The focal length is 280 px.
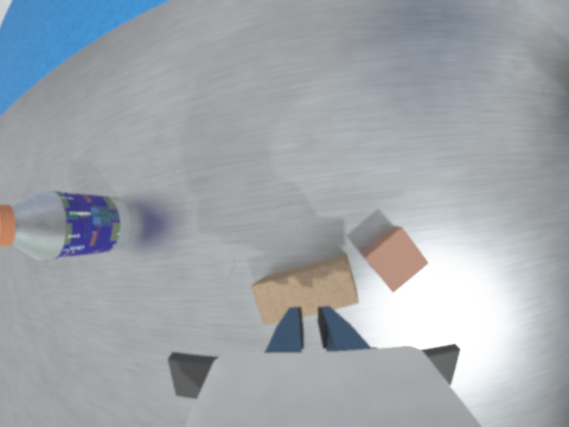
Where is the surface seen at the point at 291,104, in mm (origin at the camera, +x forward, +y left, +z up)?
(215, -5, 87)

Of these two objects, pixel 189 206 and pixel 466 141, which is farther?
pixel 189 206

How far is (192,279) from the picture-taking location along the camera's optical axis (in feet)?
0.757

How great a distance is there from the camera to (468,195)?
18.4 centimetres

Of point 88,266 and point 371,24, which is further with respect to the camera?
point 88,266

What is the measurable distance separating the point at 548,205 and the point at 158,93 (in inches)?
14.70

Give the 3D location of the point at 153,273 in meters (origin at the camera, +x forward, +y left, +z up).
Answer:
(0.240, 0.121, -0.056)

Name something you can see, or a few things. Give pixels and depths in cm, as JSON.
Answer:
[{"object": "cube", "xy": [395, 257], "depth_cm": 16.7}, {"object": "bottle", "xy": [61, 224], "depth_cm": 16.5}, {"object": "box", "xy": [306, 290], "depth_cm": 17.6}]

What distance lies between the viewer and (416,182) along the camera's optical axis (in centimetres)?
19.4

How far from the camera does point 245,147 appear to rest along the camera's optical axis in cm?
22.2

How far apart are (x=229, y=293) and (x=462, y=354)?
20.2 cm

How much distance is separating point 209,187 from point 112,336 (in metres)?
0.205

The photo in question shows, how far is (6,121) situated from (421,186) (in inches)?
26.23

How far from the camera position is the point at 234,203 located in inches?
8.80

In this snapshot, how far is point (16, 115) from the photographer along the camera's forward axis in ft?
1.060

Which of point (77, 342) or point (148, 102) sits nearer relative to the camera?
point (148, 102)

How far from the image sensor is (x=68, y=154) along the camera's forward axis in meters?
0.274

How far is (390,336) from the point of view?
195 millimetres
